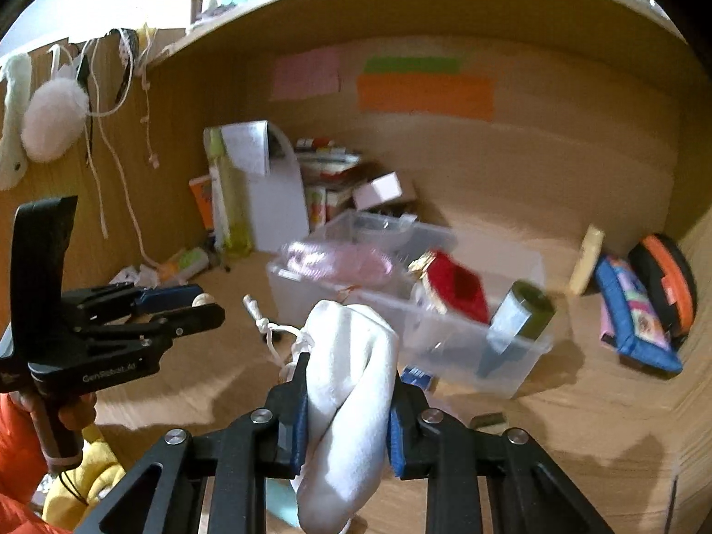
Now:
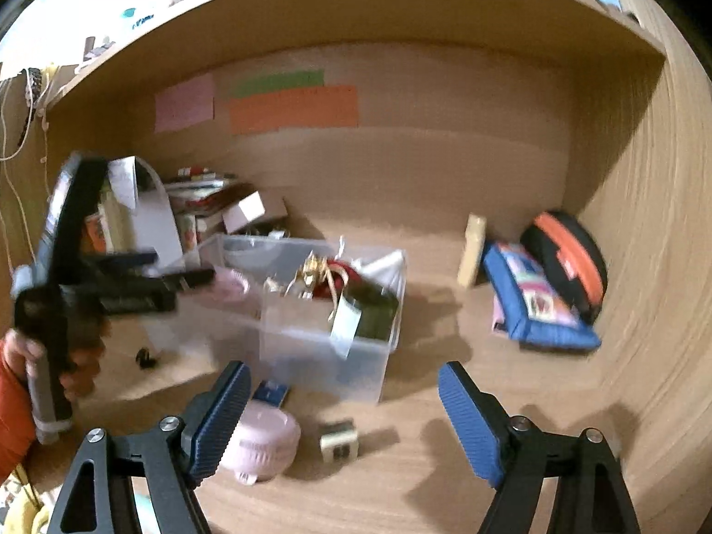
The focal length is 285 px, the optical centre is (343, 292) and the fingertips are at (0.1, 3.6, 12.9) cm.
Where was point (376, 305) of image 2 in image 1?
[538, 306]
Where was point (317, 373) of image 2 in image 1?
[460, 365]
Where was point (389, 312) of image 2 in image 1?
[549, 317]
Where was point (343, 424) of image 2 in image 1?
[493, 416]
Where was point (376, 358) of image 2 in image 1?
[523, 357]
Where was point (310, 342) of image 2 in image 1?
[463, 333]
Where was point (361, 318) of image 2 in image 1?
[528, 319]
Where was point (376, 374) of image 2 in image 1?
[518, 372]
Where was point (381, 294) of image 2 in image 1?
[542, 298]
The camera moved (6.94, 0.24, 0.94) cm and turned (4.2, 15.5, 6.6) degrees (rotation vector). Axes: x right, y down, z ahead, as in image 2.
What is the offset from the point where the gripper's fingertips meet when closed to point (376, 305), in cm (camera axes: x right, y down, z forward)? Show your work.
In image 1: (538, 306)
Lens distortion: too large to triangulate
Depth ~ 19.0 cm
Right of the camera = (x - centre x) * depth / focal length = (376 - 343) * 19.0 / 285 = 2.2 cm
Down from the camera = (y - centre y) * depth / focal length = (305 - 292) * 19.0 / 285 = 0.9 cm
Offset = (right, down, depth) - fingertips = (2.2, 0.9, 19.0) - (0.1, 3.6, 12.9) = (2.1, -2.7, 6.1) cm
Between the fingers? no
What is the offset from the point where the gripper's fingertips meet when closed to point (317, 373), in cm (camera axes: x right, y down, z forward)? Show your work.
In image 1: (460, 365)
Lens distortion: too large to triangulate
Depth ~ 22.0 cm
Right of the camera ~ -2.1 cm
Down from the camera ~ 6.5 cm
Offset = (right, down, depth) - fingertips = (-2.1, 6.5, 22.0) - (0.1, 3.6, 12.9) = (-2.2, 2.9, 9.1) cm
Between the fingers? no
